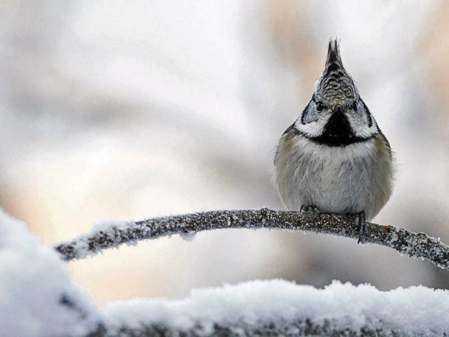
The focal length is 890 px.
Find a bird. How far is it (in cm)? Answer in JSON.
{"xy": [334, 152], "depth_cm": 42.1}
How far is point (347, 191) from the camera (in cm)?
41.8
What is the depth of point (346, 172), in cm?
41.8
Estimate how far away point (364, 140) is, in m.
0.43
